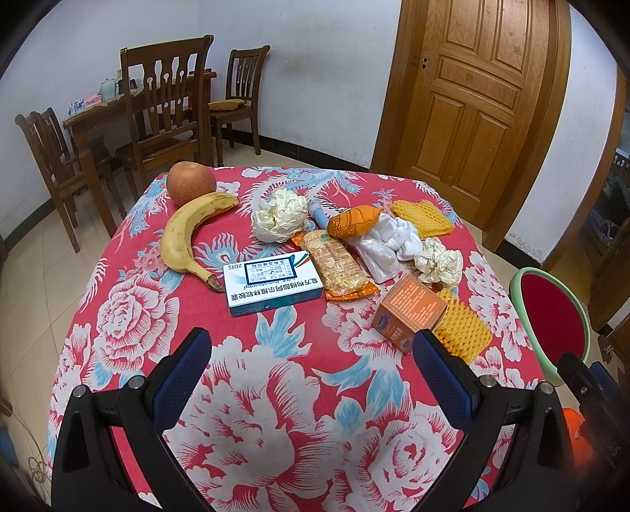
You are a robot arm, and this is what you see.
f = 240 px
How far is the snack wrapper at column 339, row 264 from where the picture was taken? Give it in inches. 9.6
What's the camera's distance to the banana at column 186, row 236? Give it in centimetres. 24.5
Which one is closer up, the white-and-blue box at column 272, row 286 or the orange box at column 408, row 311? orange box
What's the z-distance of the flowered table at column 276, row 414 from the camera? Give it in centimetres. 15.6
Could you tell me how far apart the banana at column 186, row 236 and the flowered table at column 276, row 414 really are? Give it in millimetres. 205
